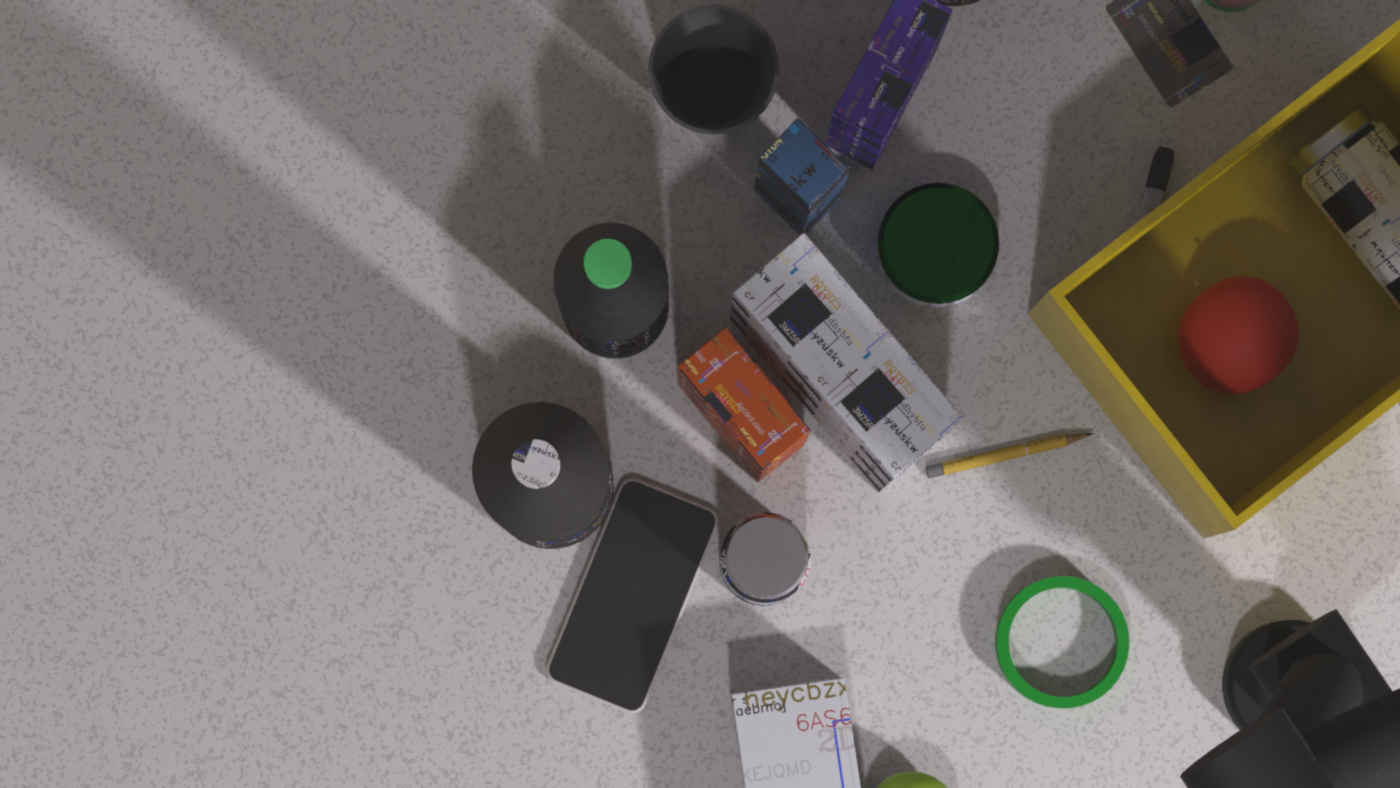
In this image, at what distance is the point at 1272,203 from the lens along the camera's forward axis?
9.726ft

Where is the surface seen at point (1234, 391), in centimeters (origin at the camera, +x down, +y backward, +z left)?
(-0.2, -290.3, -36.9)

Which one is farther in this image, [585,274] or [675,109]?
[675,109]

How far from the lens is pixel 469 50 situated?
9.753ft

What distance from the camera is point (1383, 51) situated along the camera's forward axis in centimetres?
288.4

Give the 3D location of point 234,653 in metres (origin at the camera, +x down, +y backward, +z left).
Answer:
(0.181, -2.943, 0.325)

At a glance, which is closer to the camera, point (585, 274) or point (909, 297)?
point (585, 274)

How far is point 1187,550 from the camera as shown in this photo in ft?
9.68

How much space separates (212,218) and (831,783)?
58.9cm

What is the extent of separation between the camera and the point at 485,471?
2.70 m

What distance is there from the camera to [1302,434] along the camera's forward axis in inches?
116.28

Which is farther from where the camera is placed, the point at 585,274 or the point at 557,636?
the point at 557,636

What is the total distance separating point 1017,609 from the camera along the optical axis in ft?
9.59

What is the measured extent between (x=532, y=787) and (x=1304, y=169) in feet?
2.26

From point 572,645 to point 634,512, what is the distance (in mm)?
102

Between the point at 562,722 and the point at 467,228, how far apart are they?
0.35m

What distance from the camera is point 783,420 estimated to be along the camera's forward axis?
109.48 inches
